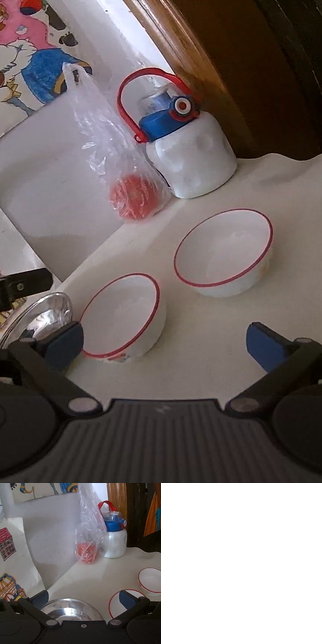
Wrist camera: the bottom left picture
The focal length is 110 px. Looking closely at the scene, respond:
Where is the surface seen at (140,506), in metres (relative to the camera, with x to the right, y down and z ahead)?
(0.353, -0.344, 0.511)

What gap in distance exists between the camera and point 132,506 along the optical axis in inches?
17.89

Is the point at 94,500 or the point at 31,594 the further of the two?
the point at 94,500

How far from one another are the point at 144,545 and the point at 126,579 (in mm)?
597

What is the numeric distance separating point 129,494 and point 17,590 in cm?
52.3

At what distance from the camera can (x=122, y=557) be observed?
375 millimetres

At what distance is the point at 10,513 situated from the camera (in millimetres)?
169

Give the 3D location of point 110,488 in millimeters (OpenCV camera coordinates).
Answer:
(114, -292, 339)

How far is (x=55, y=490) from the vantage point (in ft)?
0.797

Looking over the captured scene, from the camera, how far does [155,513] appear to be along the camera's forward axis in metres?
0.639

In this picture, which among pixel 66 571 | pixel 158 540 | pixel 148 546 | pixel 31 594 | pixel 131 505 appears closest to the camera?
pixel 31 594

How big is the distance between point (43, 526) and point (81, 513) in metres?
0.112

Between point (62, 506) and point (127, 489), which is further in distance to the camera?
point (127, 489)

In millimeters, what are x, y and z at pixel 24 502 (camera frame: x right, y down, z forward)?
(-121, -131, 188)

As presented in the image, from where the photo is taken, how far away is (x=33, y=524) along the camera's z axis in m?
0.225

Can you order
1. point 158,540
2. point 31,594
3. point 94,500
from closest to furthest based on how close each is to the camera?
point 31,594 → point 94,500 → point 158,540

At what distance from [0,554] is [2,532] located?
4.2cm

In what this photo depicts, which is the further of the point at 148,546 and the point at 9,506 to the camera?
the point at 148,546

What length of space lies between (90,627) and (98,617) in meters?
0.146

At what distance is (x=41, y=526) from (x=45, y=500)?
68mm

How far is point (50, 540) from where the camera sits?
0.934ft

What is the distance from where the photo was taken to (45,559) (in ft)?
0.935

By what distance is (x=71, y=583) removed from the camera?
12.30 inches
